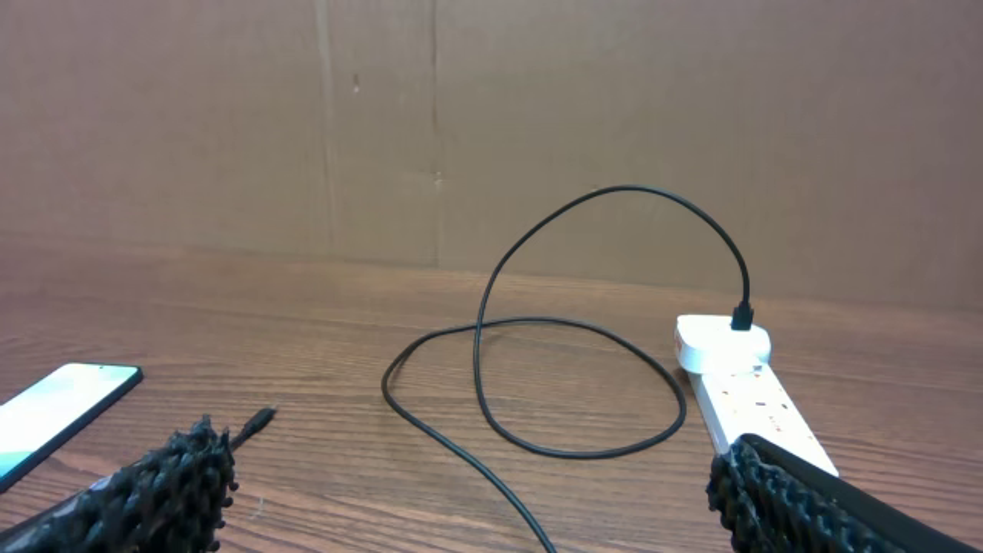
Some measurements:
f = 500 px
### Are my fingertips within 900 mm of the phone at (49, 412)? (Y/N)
Y

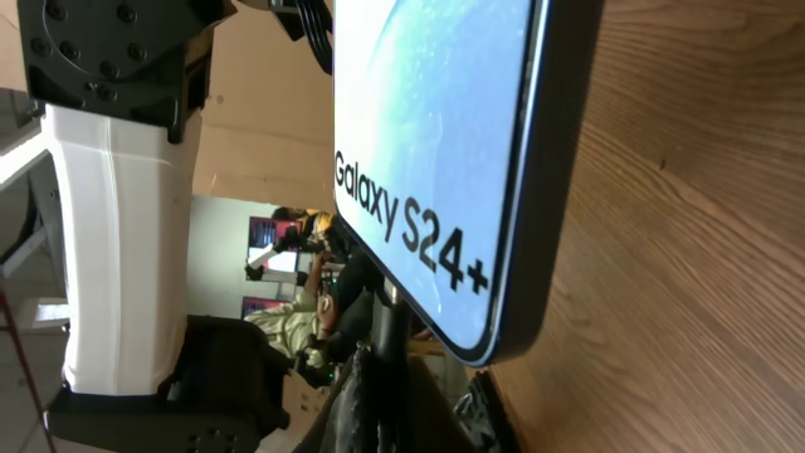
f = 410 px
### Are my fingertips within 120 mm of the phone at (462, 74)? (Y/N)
Y

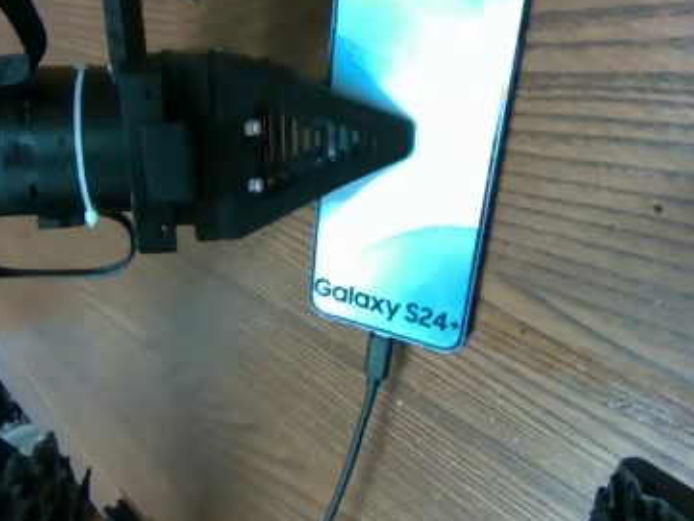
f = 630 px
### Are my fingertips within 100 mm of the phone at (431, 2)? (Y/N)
N

